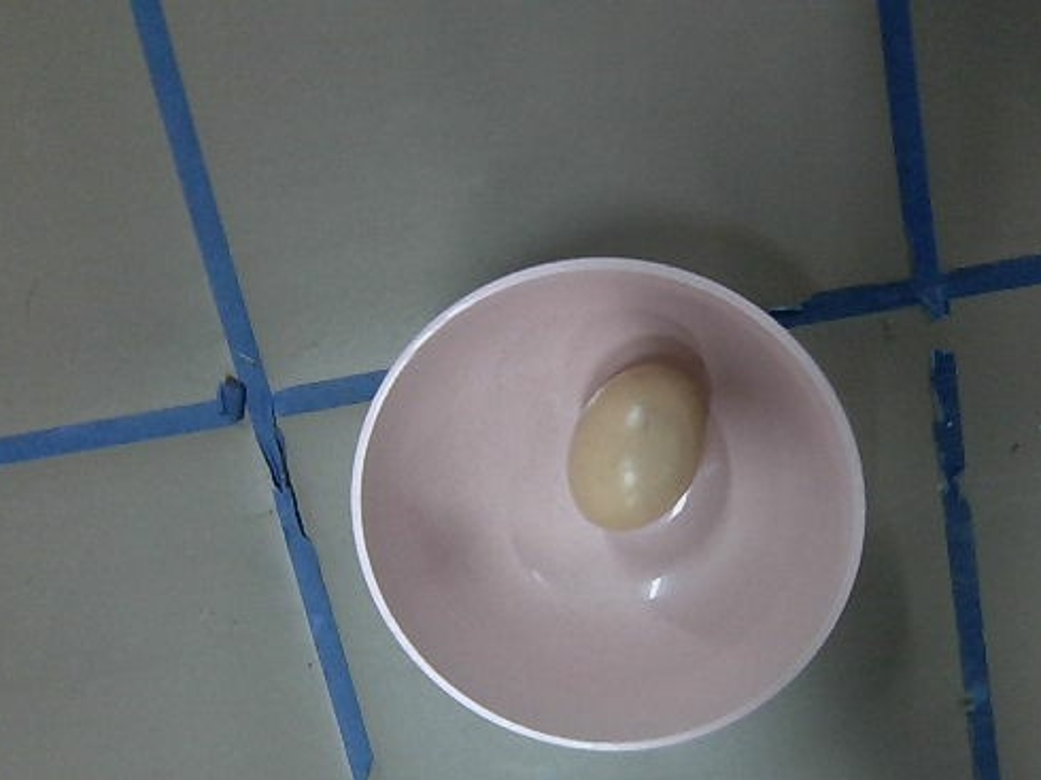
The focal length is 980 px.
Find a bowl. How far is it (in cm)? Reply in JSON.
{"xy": [585, 636], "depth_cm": 31.6}
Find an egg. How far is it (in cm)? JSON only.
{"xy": [638, 445], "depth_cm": 28.8}
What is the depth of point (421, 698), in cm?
34.7
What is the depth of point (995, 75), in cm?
29.7
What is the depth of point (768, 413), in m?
0.308
